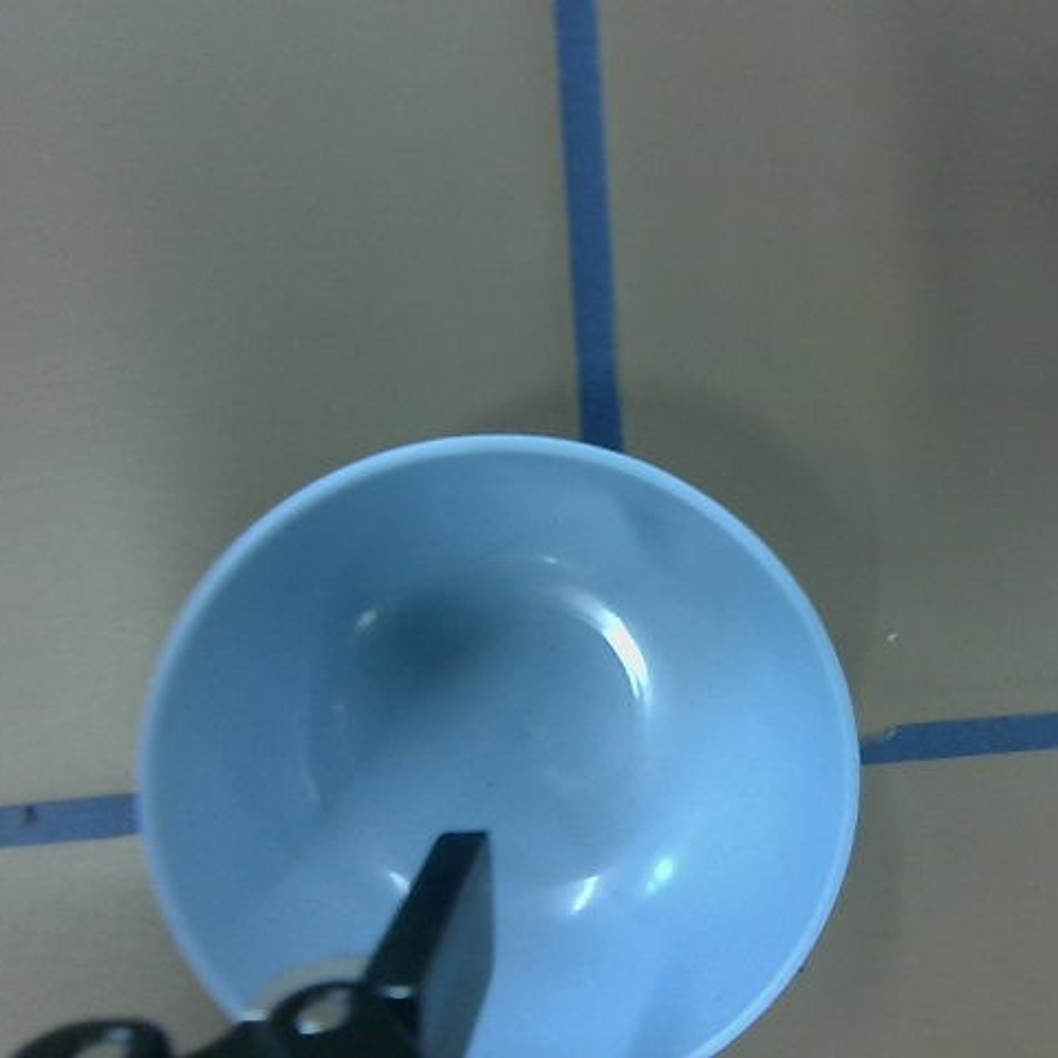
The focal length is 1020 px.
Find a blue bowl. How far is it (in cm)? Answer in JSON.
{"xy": [523, 640], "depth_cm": 24.5}
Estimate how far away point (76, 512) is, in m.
0.24
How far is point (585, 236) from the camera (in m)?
0.24
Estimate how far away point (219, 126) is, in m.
0.23
